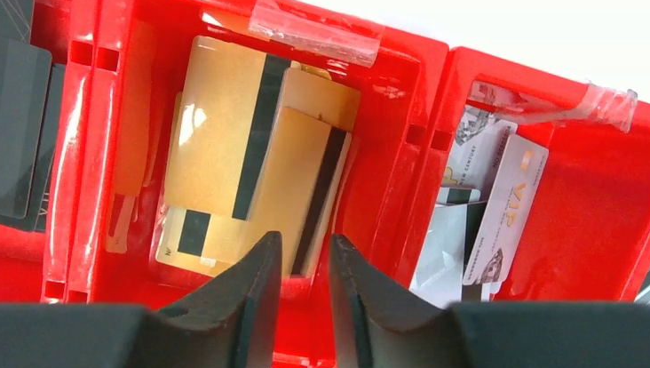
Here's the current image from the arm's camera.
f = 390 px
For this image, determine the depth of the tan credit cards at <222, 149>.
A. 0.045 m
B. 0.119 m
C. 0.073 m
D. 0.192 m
D

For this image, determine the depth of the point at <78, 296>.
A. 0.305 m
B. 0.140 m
B

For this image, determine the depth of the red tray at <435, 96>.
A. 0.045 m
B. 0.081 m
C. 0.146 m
C

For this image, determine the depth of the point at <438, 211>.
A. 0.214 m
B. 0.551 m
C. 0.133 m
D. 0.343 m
A

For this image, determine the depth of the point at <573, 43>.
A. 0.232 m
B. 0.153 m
A

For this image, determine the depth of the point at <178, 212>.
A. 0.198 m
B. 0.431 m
A

